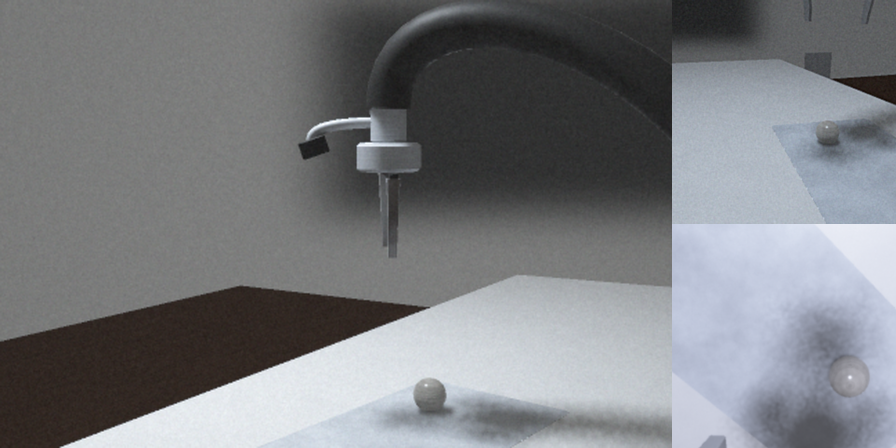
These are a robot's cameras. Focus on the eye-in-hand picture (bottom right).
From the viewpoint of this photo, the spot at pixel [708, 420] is 0.425 metres away.
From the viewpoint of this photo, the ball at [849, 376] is 0.330 metres away.
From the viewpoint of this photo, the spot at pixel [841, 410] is 0.392 metres away.
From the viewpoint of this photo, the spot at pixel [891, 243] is 0.327 metres away.
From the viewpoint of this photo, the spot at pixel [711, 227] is 0.353 metres away.
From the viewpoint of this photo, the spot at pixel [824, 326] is 0.364 metres away.
